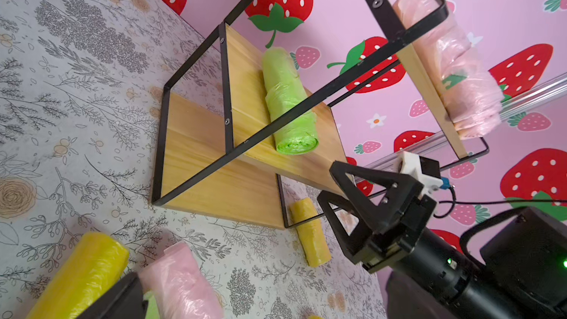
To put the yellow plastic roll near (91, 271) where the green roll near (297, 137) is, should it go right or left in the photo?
right

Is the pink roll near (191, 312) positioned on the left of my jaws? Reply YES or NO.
YES

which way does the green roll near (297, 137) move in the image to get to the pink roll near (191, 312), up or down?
down

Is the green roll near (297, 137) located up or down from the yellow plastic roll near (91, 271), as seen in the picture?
up

